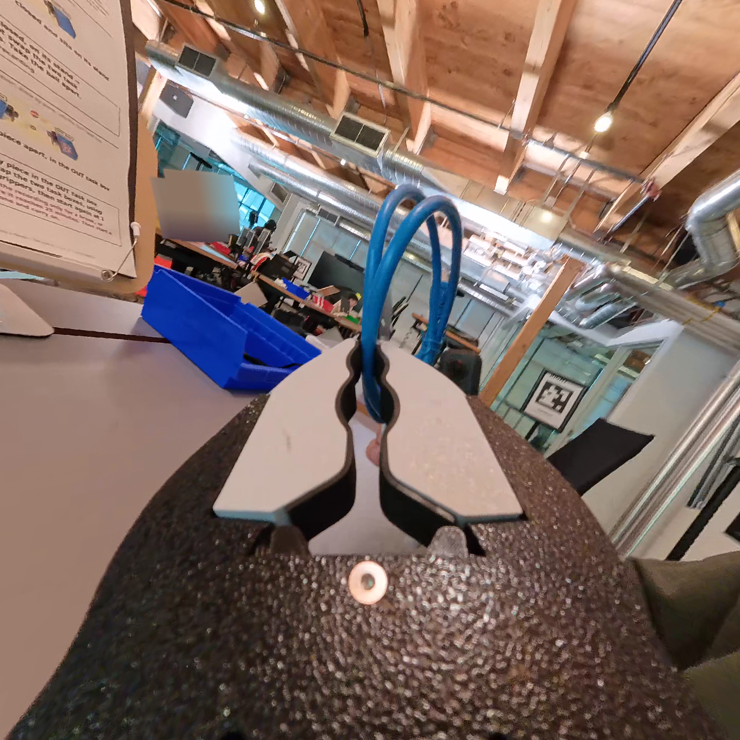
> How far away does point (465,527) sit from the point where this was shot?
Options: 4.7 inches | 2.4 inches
2.4 inches
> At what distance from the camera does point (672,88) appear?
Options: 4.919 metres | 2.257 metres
2.257 metres
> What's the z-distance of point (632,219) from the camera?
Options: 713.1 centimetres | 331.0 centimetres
331.0 centimetres
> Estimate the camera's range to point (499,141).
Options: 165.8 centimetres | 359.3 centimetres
359.3 centimetres
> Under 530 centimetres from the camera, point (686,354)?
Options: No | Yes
Yes
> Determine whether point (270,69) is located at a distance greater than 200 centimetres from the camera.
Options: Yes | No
Yes
